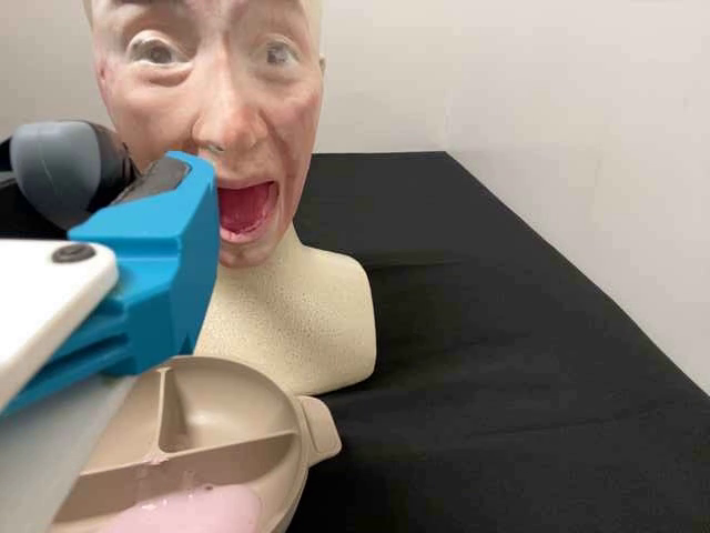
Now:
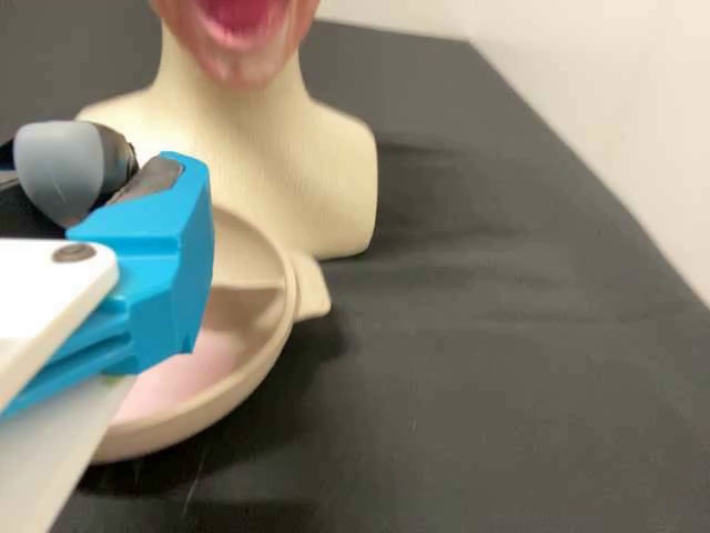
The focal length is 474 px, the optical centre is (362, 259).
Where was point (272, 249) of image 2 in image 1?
[284, 399]
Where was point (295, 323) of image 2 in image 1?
[311, 467]
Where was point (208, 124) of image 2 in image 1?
[220, 291]
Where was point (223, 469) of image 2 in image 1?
out of view
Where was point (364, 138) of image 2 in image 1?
[357, 276]
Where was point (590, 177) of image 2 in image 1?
[572, 271]
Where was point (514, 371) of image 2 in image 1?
[523, 488]
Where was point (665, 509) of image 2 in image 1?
out of view
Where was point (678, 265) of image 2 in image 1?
[667, 352]
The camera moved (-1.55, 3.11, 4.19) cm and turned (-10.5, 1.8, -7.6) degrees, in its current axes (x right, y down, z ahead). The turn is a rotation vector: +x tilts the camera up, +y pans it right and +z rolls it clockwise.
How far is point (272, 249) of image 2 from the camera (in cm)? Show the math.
Same point in image 1: (284, 399)
Lens distortion: small
Without the rotation = (284, 399) rotated by (10.5, -1.8, 7.6) degrees = (260, 297)
Disparity in y = 297 - 249 = 48 px
Pixels from centre = 297 - 259 = 38 px
Depth = (focal length * move down - pixels from centre * move ahead) / disparity = (474 * 3.11 - 38 * 4.19) / 48 = (1474.14 - 159.22) / 48 = 1314.92 / 48 = 27.4 cm
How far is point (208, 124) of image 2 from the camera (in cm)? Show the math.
Same point in image 1: (220, 291)
Lens distortion: small
Without the rotation = (220, 291) rotated by (10.5, -1.8, 7.6) degrees = (205, 183)
Disparity in y = 183 - 124 = 59 px
Pixels from centre = 183 - 259 = -76 px
Depth = (focal length * move down - pixels from centre * move ahead) / disparity = (474 * 3.11 - (-76) * 4.19) / 59 = (1474.14 - (-318.44)) / 59 = 1792.58 / 59 = 30.4 cm
